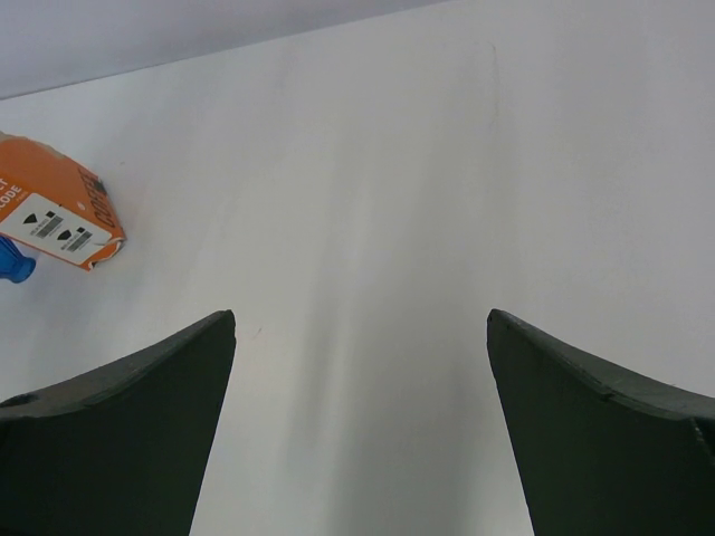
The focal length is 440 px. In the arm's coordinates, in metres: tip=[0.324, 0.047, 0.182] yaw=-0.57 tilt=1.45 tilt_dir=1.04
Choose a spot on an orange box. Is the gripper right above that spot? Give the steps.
Orange box: pixel (56, 206)
Going straight down, the gripper lands at: (435, 423)
Offset right in the image ≈ -0.310 m
Offset up in the image ≈ 0.190 m
Image right, in the arm's axes = (cos(yaw), sin(yaw)) = (cos(-0.57), sin(-0.57)) = (0.842, -0.540)
Image up, in the arm's axes = (-sin(yaw), cos(yaw)) = (0.540, 0.842)
Move = offset right * image right + offset up * image up = -0.310 * (0.842, -0.540) + 0.190 * (0.540, 0.842) = (-0.158, 0.327) m
Goal = tip + move = (0.324, 0.047) + (-0.158, 0.327) = (0.166, 0.374) m
Length of the move = sqrt((-0.158)^2 + 0.327^2) = 0.363 m
Lined up (within 0.02 m)? 0.363 >= 0.02, so no
